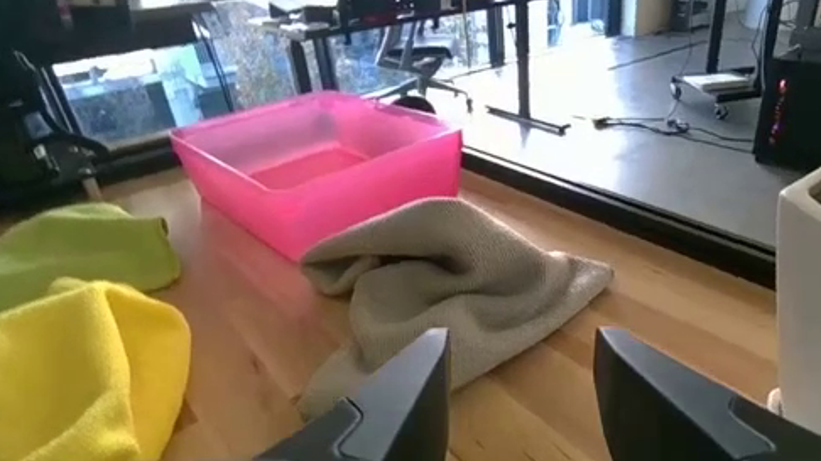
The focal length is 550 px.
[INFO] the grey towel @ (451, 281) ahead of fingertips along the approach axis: 0.208 m
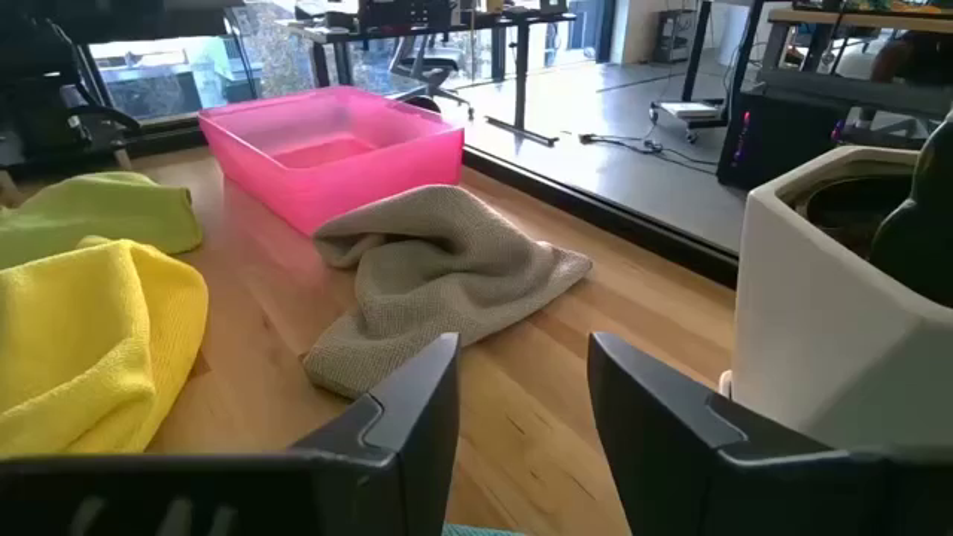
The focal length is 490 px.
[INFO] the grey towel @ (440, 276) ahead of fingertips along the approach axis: 0.208 m
